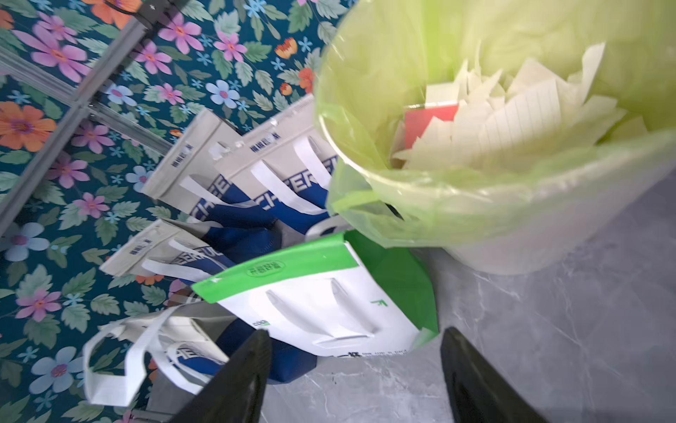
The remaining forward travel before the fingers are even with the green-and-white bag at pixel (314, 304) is 11 cm.
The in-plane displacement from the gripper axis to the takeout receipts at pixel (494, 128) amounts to 15 cm to the right and 4 cm up.
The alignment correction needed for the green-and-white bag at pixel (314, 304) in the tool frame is 4 cm to the left and 11 cm down.
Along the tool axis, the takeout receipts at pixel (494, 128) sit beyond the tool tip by 20 cm.
